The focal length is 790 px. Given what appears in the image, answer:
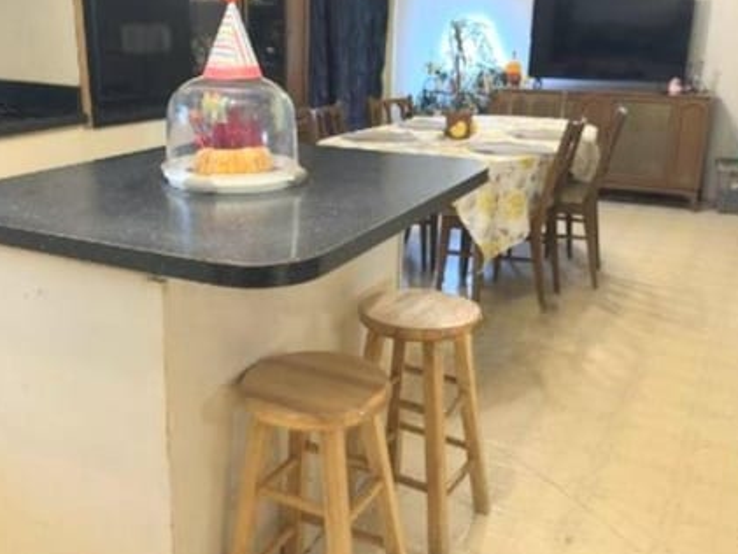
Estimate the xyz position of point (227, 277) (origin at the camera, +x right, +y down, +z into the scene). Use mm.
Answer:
(-217, 1, 1188)

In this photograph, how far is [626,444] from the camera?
257cm

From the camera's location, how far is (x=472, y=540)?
6.79 feet

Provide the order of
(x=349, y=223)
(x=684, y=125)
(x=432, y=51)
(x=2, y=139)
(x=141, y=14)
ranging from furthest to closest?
(x=432, y=51), (x=684, y=125), (x=141, y=14), (x=2, y=139), (x=349, y=223)

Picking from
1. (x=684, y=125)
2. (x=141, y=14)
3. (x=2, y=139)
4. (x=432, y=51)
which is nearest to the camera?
(x=2, y=139)

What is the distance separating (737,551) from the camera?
2070 millimetres

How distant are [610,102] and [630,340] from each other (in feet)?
9.34

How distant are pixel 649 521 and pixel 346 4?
4.54 metres

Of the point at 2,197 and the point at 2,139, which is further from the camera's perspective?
the point at 2,139

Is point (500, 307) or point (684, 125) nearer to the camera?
point (500, 307)

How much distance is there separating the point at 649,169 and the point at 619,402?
131 inches

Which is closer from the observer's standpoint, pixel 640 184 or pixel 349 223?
pixel 349 223

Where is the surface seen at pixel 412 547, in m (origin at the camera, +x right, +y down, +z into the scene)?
(0.11, 0.69, 2.03)

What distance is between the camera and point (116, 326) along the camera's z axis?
139 cm

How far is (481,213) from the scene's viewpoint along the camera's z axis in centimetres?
322

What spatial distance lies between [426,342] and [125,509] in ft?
2.53

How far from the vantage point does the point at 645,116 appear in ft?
18.6

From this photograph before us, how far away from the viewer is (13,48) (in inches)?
127

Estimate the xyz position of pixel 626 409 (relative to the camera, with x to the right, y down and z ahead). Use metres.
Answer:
(0.90, 0.46, 2.80)

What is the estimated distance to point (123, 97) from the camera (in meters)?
3.32

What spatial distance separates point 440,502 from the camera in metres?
1.92

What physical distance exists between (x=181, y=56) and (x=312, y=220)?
2.45 m

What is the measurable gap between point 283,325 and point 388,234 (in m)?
0.39
